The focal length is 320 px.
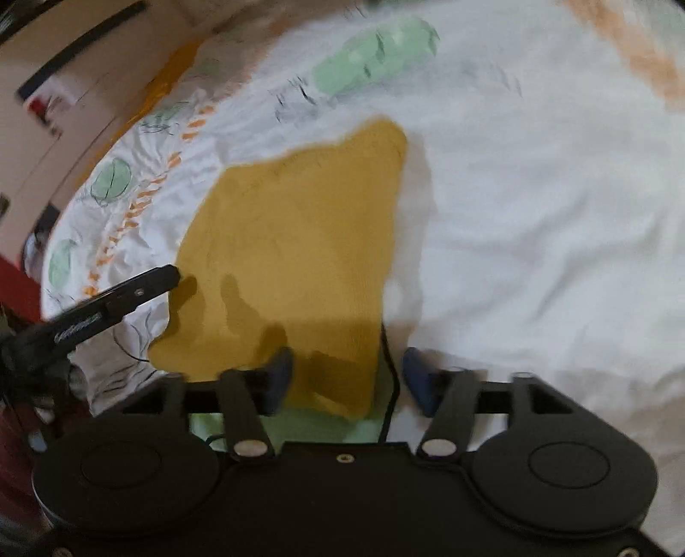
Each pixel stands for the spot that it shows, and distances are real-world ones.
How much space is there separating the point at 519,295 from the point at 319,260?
11.6cm

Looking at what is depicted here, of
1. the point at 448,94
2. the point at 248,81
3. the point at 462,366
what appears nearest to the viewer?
the point at 462,366

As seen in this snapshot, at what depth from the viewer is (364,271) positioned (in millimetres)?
179

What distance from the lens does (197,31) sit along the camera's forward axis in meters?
0.963

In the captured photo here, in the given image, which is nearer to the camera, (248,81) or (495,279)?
(495,279)

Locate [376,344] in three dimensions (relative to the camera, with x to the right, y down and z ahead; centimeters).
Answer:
(1.5, 3.2, 16.0)

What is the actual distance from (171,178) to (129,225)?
0.120 meters

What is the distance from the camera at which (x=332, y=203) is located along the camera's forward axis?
213 mm

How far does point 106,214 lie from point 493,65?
0.753m

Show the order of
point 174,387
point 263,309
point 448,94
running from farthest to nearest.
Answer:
point 448,94
point 263,309
point 174,387

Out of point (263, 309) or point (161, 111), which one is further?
point (161, 111)

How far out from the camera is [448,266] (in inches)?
6.78

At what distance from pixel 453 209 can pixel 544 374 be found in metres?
0.117

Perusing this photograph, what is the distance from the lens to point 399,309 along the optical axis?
0.172m

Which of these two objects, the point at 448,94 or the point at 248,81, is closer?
the point at 448,94

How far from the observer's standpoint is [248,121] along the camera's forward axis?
477 mm

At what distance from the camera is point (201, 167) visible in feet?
1.494

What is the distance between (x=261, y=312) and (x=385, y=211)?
0.339ft

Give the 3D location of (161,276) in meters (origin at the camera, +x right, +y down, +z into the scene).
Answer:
(-0.153, -0.004, 0.232)

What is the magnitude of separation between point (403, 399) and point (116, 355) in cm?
31.4

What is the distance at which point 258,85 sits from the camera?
57.3cm

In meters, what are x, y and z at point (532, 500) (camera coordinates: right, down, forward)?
(0.031, 0.036, 0.037)

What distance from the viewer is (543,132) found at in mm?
193
